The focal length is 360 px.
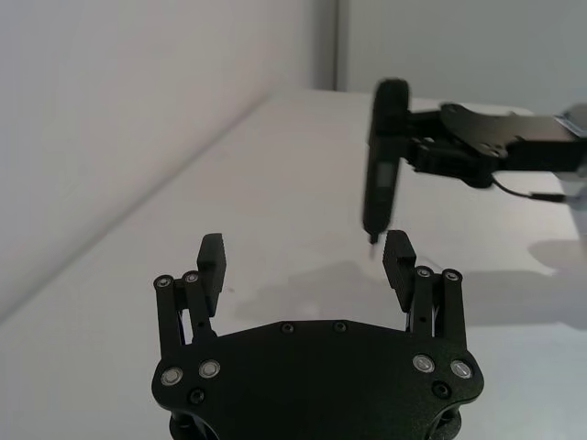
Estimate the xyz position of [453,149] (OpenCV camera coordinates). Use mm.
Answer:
(108, -44, 245)

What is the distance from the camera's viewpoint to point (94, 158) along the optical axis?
40.9 cm

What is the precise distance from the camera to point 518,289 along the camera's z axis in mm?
336

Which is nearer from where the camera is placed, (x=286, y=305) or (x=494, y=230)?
(x=286, y=305)

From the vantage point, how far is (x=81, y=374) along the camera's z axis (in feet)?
0.807

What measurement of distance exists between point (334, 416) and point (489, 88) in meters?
1.108

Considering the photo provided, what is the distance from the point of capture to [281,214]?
423mm

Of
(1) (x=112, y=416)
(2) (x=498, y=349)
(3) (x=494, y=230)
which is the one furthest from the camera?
(3) (x=494, y=230)

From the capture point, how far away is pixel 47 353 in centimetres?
25.7

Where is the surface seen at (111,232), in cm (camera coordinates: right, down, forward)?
(-19.9, 1.9, 39.0)

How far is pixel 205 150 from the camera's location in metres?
0.557

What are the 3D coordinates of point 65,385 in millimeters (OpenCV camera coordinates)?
(-153, 114, 238)

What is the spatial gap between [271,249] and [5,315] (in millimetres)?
228

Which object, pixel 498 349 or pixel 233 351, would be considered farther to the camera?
pixel 498 349

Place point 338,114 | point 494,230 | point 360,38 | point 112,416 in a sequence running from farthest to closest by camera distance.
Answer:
point 360,38 > point 338,114 > point 494,230 > point 112,416

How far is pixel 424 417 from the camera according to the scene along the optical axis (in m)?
0.088

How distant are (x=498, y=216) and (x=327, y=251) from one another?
0.739ft

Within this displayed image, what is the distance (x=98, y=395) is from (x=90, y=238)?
22.7 cm

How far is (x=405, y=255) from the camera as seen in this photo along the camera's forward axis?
0.524 feet

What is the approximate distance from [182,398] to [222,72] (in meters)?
0.592

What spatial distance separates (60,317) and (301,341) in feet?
0.858

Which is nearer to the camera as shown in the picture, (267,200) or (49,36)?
(49,36)

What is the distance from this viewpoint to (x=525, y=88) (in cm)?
96.2
